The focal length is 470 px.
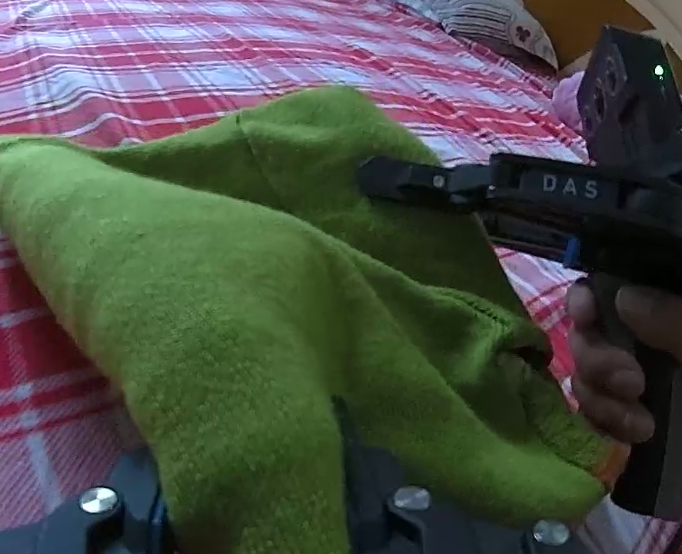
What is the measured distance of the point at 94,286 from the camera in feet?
0.36

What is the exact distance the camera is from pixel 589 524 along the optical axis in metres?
0.19

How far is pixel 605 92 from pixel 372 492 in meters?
0.19

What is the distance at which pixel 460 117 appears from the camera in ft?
1.81

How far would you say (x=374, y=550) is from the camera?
0.234 feet

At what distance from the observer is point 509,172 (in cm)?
16.5

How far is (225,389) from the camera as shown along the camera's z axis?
0.288ft

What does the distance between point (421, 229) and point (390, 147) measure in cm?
3.9

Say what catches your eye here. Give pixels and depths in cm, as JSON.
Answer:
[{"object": "green knit", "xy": [238, 290], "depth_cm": 10.7}]

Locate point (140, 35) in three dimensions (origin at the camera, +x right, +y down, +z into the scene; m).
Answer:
(-0.230, -0.298, 0.477)

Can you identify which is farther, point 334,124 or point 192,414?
point 334,124

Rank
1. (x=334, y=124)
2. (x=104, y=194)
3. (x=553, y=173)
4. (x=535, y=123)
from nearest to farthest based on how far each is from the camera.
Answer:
(x=104, y=194)
(x=553, y=173)
(x=334, y=124)
(x=535, y=123)

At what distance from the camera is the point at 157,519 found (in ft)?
0.23

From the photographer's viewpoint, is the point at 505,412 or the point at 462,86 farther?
the point at 462,86

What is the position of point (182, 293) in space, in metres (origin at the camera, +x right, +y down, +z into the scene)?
(-0.036, 0.004, 0.102)

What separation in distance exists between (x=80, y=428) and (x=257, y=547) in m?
0.12

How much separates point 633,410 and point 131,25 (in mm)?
641

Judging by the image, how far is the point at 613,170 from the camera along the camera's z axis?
0.15m
